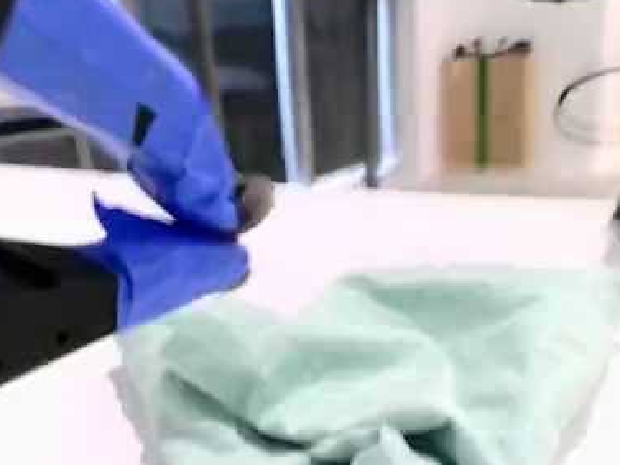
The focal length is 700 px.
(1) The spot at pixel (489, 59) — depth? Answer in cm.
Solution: 308.9
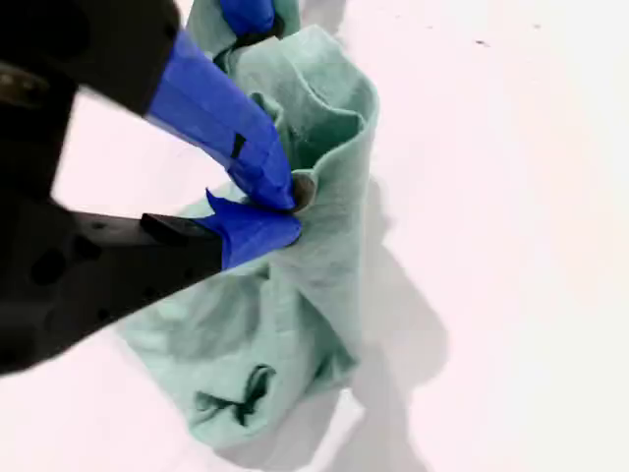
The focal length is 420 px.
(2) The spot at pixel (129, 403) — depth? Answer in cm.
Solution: 25.2
